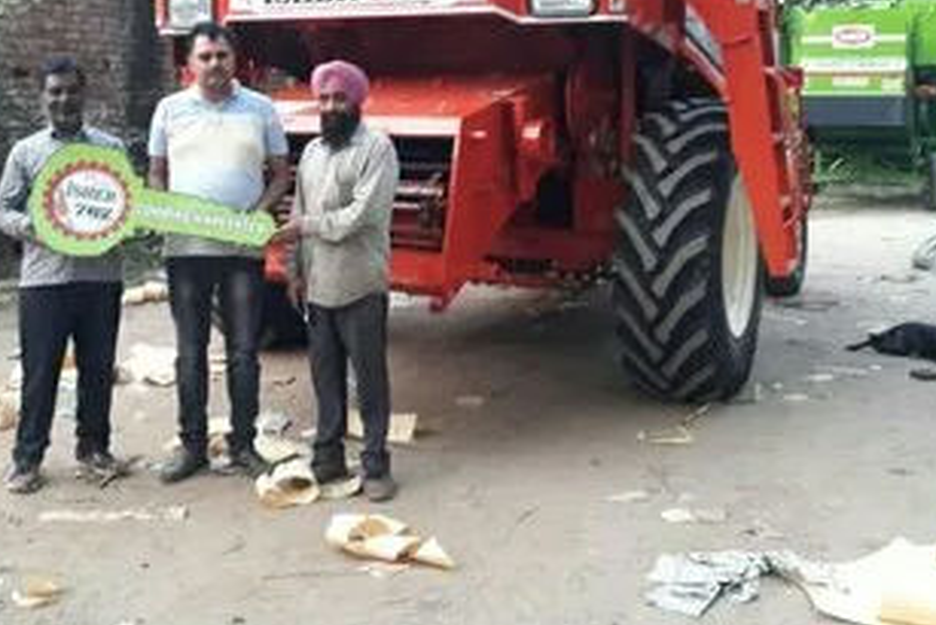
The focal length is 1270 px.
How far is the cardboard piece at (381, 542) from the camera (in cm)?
358.8
